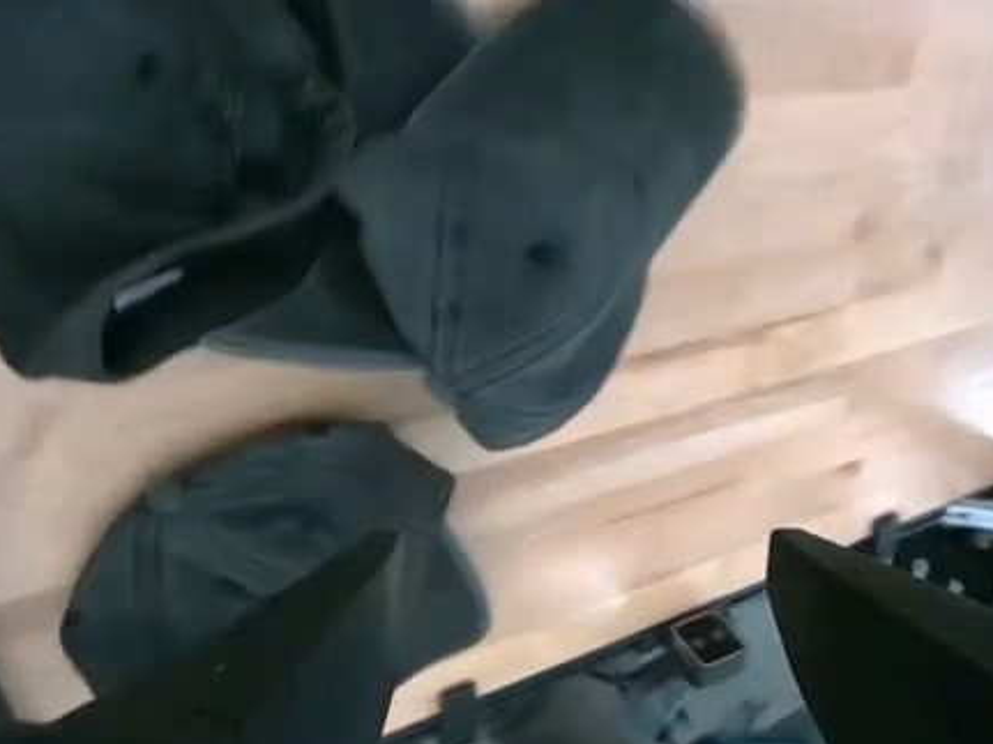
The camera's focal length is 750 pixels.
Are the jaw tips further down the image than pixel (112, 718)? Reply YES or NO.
NO

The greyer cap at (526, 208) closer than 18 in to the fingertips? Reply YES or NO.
YES

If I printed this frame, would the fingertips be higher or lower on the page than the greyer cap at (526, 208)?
Lower

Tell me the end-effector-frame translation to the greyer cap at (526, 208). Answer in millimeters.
5 mm to the left / 35 mm up / 194 mm forward

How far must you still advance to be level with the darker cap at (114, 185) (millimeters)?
176 mm

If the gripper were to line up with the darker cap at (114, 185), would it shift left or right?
Left

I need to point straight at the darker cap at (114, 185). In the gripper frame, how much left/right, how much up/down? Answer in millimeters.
150 mm to the left / 45 mm up

